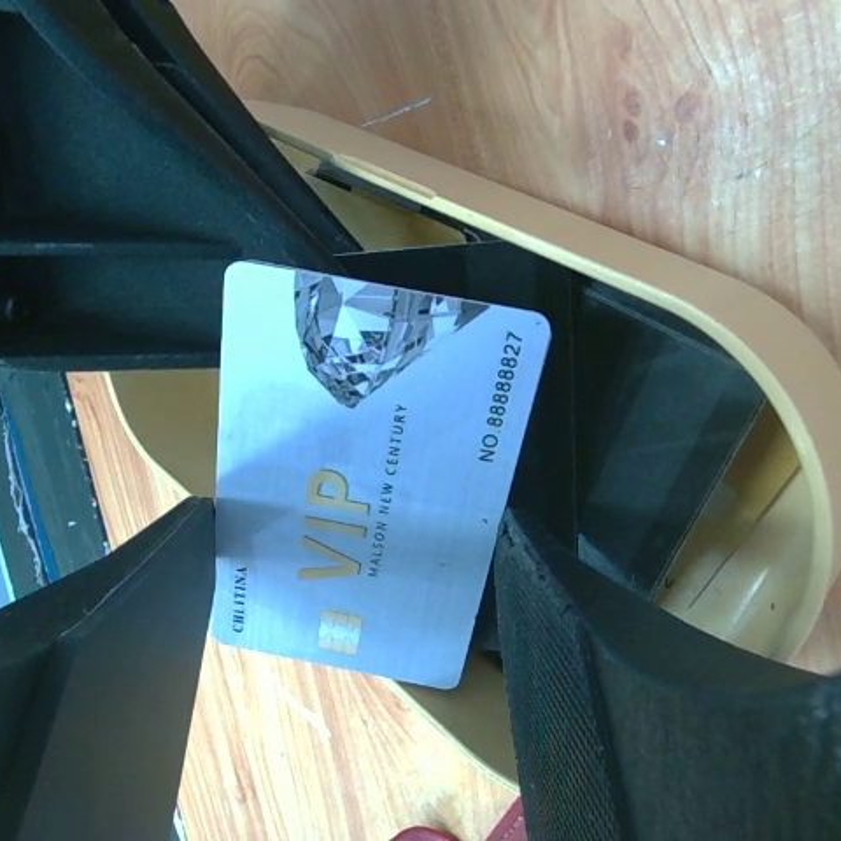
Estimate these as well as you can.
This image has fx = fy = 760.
Question: Does the greyish-white card located at <375, 375> have a width larger than 3 centimetres? Answer yes or no.
Answer: yes

Question: Looking at this photo, what's the depth of the greyish-white card located at <375, 375> in centimeters? Leave out the unit.
Answer: 12.8

